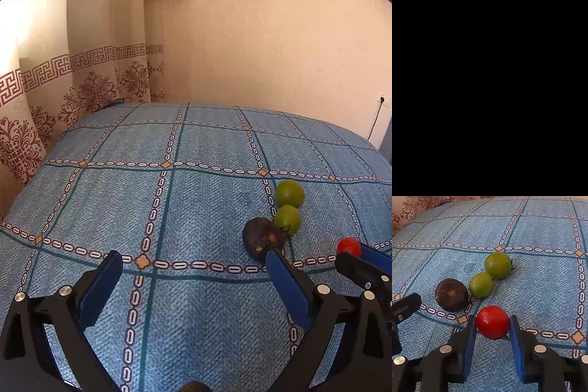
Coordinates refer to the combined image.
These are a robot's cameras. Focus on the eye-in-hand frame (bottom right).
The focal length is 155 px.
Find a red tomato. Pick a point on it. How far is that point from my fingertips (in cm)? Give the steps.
Where the fingertips would meet: at (492, 324), depth ≈ 12.9 cm
Red tomato: at (492, 321), depth ≈ 11.7 cm
Ahead = object depth − fingertip depth = 11.7 − 12.9 = -1.2 cm
Right of the fingertips ≈ 0.0 cm
Down from the fingertips ≈ -0.6 cm
Straight-line distance = √(ahead² + right² + down²) = √((-1.2)² + 0.0² + (-0.6)²) = 1.3 cm
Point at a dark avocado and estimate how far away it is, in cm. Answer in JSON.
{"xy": [452, 294], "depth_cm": 17.5}
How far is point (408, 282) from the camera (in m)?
0.232
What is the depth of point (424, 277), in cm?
23.2
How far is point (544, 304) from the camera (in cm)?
16.2
